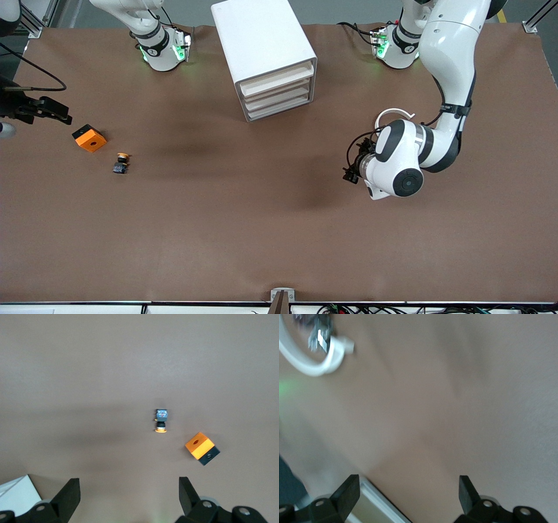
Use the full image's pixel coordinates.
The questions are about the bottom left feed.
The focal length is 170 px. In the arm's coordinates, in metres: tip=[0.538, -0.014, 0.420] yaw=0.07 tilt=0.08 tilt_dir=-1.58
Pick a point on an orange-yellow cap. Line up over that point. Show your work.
Orange-yellow cap: pixel (161, 430)
Spot straight below the gripper: (136, 413)
Offset right in the picture: about 0.080 m
Offset up in the picture: about -0.057 m
Picture right, in the arm's axes = (cos(yaw), sin(yaw)) = (cos(0.07), sin(0.07)) = (0.998, 0.070)
Picture up, in the arm's axes = (-sin(yaw), cos(yaw)) = (-0.070, 0.998)
Move = offset right * picture right + offset up * picture up = 0.080 * (0.998, 0.070) + (-0.057) * (-0.070, 0.998) = (0.084, -0.051) m
New position = tip + move = (0.538, -0.014) + (0.084, -0.051) = (0.622, -0.065) m
Length of the move = sqrt(0.084^2 + (-0.051)^2) = 0.098 m
Lined up to begin with (within 0.02 m)? 0.098 >= 0.02, so no
